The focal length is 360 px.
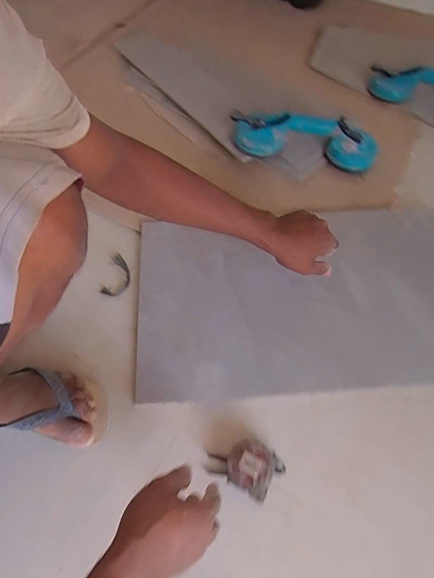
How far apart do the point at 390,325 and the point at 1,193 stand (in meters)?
0.57

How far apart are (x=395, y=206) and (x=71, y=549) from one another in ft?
2.66

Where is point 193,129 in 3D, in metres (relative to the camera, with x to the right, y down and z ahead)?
(-0.056, -0.385, 0.873)

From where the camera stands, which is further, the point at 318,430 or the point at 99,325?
the point at 99,325

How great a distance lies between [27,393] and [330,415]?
1.447 feet

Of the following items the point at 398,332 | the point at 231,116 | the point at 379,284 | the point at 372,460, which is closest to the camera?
the point at 372,460

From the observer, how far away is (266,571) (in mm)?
457

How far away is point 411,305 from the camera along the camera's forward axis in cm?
61.7

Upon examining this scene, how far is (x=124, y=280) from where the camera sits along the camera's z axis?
2.210 ft

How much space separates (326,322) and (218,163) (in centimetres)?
47.4

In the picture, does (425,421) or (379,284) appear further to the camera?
(379,284)

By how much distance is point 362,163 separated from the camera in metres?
0.78

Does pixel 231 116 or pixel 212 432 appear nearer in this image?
pixel 212 432

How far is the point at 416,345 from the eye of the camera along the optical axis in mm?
573

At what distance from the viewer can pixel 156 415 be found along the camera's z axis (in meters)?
0.55

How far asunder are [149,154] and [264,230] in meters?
0.18

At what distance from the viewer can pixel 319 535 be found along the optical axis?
0.48 m

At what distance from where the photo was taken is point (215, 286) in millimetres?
665

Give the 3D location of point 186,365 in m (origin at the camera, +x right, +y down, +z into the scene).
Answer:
(-0.049, 0.122, 0.581)

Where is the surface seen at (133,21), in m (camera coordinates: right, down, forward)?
(-0.361, -1.148, 1.559)

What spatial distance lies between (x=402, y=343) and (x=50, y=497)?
57.4 centimetres

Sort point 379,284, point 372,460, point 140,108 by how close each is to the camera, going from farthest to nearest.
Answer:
point 140,108 > point 379,284 > point 372,460

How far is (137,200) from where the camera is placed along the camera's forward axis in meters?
0.47
